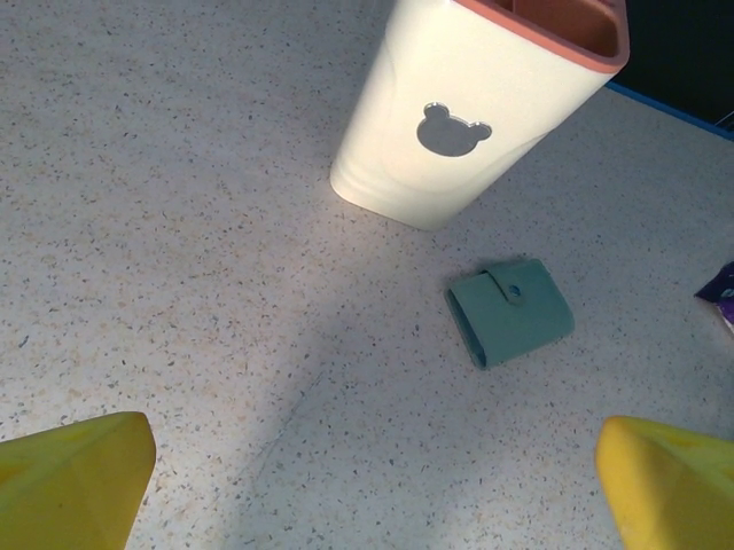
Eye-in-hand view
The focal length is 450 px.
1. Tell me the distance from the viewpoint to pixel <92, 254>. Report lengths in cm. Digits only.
30.4
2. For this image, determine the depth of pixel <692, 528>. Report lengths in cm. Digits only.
6.7
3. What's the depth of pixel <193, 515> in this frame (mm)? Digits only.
267
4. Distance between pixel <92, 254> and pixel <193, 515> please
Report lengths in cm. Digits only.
18.3
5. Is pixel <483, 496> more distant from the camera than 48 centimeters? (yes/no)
No.
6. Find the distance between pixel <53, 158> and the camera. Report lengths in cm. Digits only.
32.1
